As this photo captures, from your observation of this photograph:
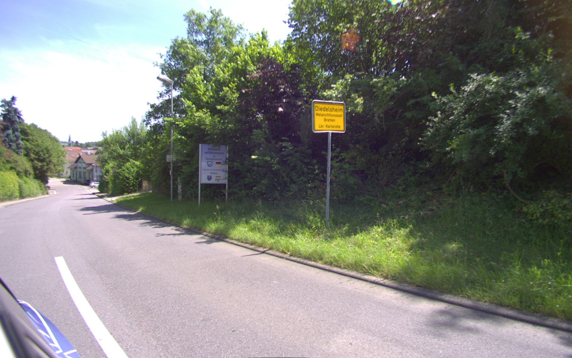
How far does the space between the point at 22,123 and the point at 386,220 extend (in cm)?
6441

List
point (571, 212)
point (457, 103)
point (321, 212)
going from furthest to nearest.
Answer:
1. point (321, 212)
2. point (457, 103)
3. point (571, 212)

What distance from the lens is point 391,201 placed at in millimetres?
7306

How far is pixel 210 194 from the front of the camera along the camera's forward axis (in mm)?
12368

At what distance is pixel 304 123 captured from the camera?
9.44 m

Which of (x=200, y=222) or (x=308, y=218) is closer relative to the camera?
(x=308, y=218)

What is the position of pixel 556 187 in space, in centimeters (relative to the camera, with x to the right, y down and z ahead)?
(543, 18, 586)

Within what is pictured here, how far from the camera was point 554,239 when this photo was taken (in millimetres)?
4580

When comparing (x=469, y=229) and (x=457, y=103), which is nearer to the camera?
(x=469, y=229)

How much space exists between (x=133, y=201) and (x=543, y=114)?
64.3 feet

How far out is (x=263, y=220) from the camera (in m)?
8.33

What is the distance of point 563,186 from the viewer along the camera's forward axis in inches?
227

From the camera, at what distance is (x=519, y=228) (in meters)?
4.98

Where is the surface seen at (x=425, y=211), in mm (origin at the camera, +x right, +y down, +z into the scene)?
(3108, 696, 6430)

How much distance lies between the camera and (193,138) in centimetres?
1254

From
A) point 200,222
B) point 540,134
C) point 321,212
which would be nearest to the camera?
point 540,134

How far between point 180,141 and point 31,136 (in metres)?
66.5

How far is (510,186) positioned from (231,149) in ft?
29.0

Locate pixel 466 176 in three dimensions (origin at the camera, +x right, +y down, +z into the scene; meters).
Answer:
(3.84, -0.03, 6.18)

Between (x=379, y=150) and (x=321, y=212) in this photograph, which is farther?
(x=379, y=150)

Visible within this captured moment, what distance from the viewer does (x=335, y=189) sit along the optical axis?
8.52m

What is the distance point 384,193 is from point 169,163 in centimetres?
1307

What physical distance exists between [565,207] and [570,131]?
1.41 metres
